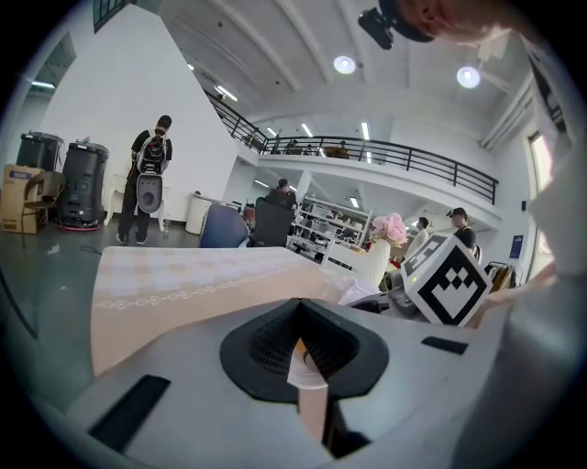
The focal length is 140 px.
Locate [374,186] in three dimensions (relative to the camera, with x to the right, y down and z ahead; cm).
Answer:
(209.0, -123.5, 332.3)

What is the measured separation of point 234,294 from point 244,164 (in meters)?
6.361

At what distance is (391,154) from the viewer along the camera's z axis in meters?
3.007

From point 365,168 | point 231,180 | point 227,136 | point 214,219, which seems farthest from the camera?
point 231,180

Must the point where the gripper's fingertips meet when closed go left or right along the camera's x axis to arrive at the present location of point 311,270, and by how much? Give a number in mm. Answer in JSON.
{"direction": "right", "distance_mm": 51}

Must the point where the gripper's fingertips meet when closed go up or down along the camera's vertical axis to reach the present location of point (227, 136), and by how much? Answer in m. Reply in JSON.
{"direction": "up", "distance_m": 2.154}

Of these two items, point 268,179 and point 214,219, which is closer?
point 214,219

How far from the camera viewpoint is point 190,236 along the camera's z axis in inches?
84.08

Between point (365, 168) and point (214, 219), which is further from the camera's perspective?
point (365, 168)

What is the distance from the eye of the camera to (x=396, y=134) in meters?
2.942

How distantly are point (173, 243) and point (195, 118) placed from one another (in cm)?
227.8

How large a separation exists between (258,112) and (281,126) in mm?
1339

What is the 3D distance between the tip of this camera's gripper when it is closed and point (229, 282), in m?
0.229

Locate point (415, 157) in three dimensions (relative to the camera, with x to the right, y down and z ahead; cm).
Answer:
(304.6, -192.9, 261.9)

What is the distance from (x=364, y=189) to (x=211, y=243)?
4.402 m

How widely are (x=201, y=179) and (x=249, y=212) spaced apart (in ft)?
10.442

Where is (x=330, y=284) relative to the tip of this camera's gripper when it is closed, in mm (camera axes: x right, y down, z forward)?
(110, 126, 343)

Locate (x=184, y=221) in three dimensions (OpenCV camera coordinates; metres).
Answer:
(-2.224, -0.225, 2.328)

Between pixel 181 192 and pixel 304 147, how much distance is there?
157.92 inches

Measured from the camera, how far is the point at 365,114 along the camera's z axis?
3540mm

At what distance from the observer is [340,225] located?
3.691 m

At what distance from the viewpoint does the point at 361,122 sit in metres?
4.024

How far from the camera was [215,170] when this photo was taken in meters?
2.558

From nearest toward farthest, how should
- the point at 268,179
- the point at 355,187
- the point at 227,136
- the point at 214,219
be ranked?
the point at 214,219
the point at 227,136
the point at 355,187
the point at 268,179

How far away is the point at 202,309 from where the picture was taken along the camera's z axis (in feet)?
0.573

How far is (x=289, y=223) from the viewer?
1637mm
